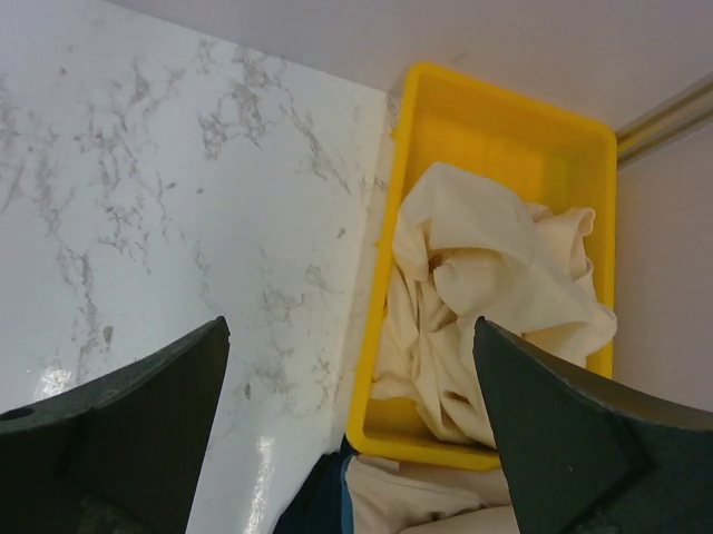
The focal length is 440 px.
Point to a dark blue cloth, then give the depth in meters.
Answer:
(323,500), 0.361 meters

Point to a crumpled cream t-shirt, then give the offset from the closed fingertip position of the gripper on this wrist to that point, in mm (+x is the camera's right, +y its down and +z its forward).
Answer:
(490, 284), offset (100, -9, 164)

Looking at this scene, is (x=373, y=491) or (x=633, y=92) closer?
(x=373, y=491)

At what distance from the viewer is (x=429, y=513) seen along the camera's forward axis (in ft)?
1.03

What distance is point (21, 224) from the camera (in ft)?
1.22

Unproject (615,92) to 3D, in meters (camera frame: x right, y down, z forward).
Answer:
(0.259, -0.174, 0.428)

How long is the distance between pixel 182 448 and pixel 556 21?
41.9cm

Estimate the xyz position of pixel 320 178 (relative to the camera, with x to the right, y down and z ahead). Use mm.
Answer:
(-35, -92, 448)

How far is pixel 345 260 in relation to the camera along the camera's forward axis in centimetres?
43.7

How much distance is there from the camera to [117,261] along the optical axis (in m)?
0.38

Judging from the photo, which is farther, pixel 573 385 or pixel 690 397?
pixel 690 397

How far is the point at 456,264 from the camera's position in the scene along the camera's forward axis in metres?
0.34

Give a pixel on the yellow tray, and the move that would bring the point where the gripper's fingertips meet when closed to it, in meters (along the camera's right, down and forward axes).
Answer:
(375, 315), offset (0.020, 0.019, 0.219)

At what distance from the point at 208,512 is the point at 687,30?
1.830 feet

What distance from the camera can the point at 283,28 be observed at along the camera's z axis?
16.80 inches

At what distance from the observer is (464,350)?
335mm

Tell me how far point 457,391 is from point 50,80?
0.47m

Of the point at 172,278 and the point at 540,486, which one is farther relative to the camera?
the point at 172,278

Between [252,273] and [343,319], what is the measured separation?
0.10m

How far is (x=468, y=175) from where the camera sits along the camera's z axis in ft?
1.21
